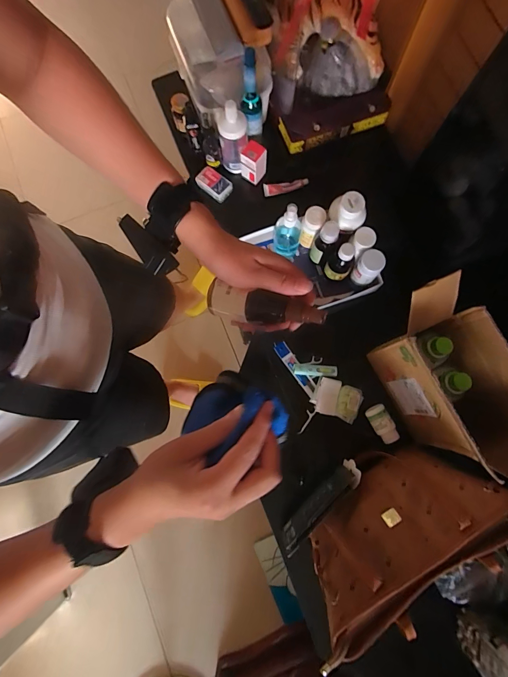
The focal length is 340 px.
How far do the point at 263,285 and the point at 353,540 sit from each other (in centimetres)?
46.9

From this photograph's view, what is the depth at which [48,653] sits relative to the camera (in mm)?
1177

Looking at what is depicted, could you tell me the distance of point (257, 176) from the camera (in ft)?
2.521

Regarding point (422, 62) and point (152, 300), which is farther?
point (422, 62)

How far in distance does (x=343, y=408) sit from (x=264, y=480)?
1.527ft

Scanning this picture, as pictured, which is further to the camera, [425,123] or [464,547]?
[425,123]

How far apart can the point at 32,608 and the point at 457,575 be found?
2.182 ft

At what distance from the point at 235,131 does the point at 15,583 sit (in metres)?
0.761

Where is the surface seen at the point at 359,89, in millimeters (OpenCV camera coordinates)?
(229, -541, 735)

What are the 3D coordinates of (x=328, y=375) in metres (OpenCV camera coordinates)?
(0.156, 0.077, 0.705)

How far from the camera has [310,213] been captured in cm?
67.9

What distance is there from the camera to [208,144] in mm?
737

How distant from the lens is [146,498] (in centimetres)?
26.6

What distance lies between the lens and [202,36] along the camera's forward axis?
720 mm

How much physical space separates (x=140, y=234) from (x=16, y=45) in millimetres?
157

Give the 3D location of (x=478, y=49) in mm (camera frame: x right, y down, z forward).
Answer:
(378, -487, 569)

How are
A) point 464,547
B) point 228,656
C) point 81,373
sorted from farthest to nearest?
point 228,656
point 464,547
point 81,373

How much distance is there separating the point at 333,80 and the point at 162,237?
63.4cm

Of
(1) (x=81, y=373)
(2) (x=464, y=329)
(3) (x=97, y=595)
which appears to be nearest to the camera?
(1) (x=81, y=373)

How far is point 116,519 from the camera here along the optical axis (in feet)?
0.892

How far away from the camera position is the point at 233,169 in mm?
790

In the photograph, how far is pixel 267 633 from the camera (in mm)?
1105

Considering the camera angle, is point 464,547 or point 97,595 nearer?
point 464,547
